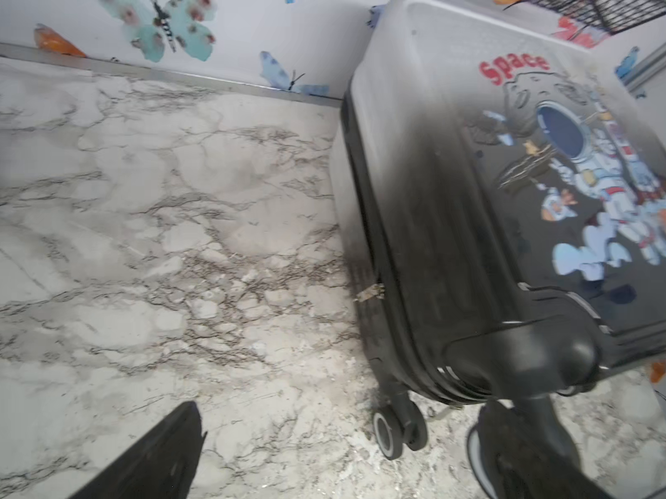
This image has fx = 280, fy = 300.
**Given the gripper's current pointing direction, how far ahead of the fingertips is the suitcase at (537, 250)?**
11.2 cm

**Given the gripper's current pointing direction, how far ahead of the fingertips is the wheel at (387, 428)?**
15.0 cm

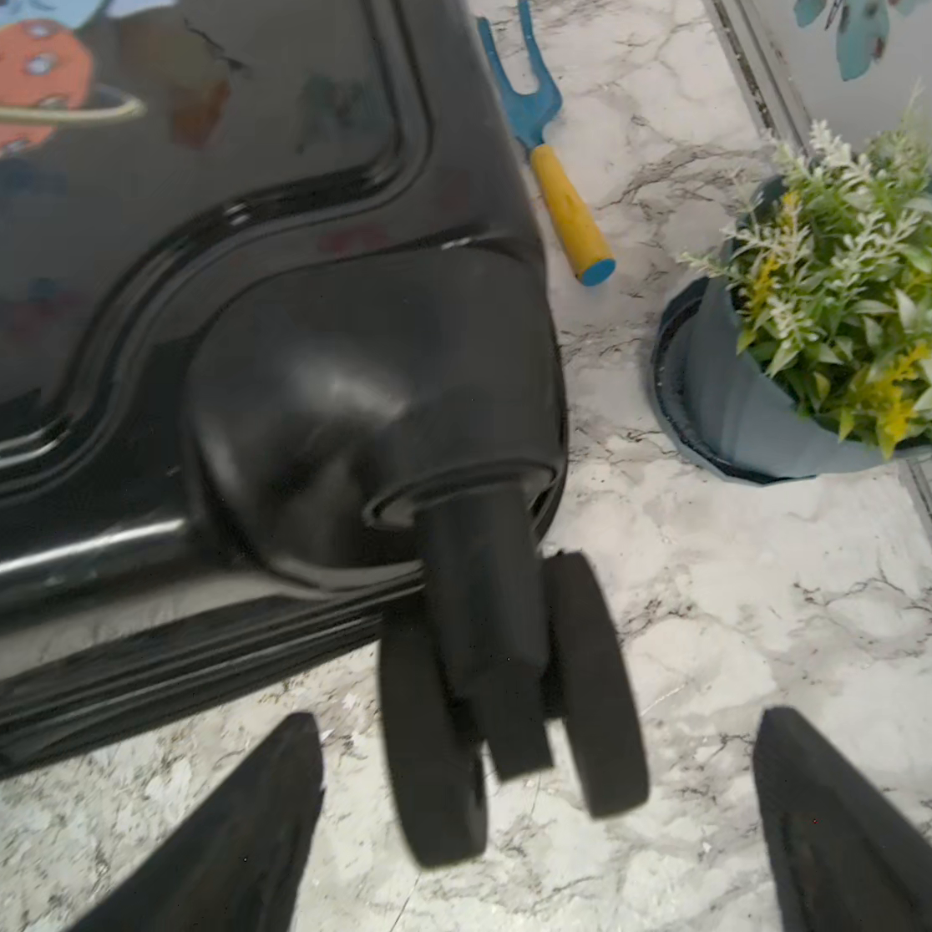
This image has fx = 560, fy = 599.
**Given the gripper's current pointing direction, how far ahead of the fingertips is the suitcase at (146, 397)?**
3.4 cm

